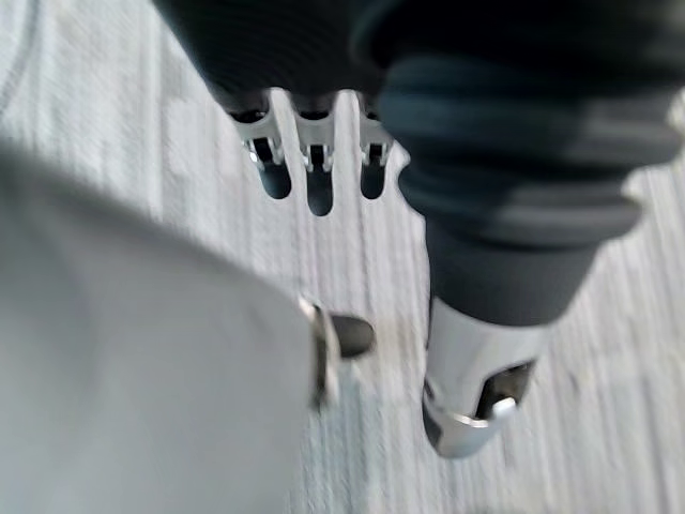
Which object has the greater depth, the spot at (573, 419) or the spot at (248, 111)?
the spot at (573, 419)
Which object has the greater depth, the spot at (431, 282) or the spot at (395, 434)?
the spot at (395, 434)
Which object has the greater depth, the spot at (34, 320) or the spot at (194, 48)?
the spot at (34, 320)
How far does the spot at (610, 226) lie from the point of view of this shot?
5.0 centimetres
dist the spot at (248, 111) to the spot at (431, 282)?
8.6 centimetres
